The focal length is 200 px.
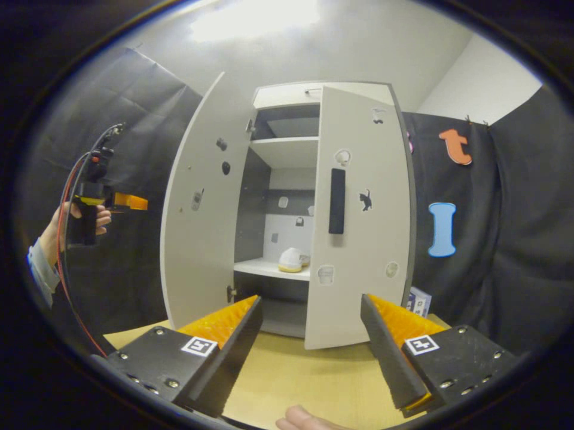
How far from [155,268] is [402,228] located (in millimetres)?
995

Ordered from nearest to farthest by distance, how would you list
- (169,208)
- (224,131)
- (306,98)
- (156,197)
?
(169,208) → (224,131) → (306,98) → (156,197)

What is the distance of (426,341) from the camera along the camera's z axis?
0.174 ft

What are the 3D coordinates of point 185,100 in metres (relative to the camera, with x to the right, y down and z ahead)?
(-0.577, -0.694, 0.751)

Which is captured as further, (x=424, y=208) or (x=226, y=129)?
(x=424, y=208)

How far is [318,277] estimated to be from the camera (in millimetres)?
356

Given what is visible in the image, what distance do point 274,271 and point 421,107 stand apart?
2.667 meters

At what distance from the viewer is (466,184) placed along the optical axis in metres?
0.682

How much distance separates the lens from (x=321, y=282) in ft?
1.167

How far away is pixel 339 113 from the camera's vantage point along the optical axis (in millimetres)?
430

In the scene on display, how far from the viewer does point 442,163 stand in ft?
2.471

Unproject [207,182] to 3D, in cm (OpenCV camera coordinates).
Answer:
(-18.3, -8.4, 40.9)

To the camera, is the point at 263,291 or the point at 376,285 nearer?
the point at 376,285

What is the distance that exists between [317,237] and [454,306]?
104.1cm

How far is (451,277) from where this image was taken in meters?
0.675

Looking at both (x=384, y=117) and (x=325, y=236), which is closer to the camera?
(x=325, y=236)

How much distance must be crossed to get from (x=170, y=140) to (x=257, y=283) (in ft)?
2.772

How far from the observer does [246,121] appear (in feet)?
1.763

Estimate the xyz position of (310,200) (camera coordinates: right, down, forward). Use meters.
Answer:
(0.096, -0.066, 0.779)

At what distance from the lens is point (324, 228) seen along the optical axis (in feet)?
1.223

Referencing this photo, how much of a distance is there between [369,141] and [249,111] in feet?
1.297

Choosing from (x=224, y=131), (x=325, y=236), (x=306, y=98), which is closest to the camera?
(x=325, y=236)

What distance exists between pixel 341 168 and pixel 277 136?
1.770ft
